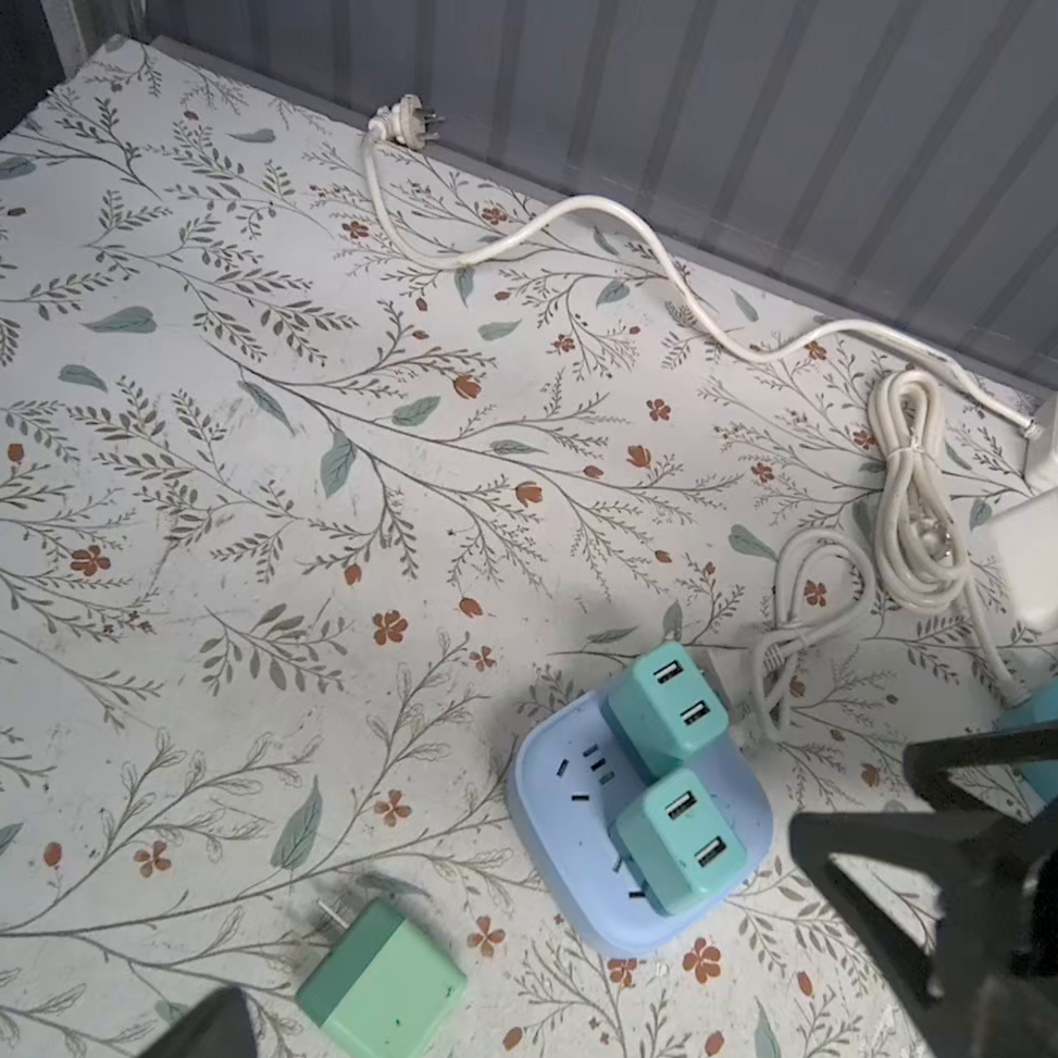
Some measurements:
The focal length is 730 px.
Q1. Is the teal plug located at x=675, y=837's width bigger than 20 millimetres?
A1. Yep

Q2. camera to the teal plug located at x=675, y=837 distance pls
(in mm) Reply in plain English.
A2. 259 millimetres or so.

